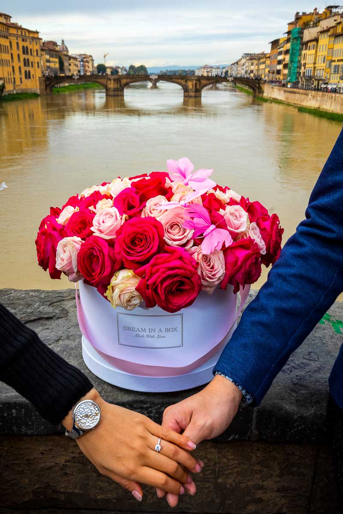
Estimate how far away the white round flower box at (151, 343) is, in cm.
80.3
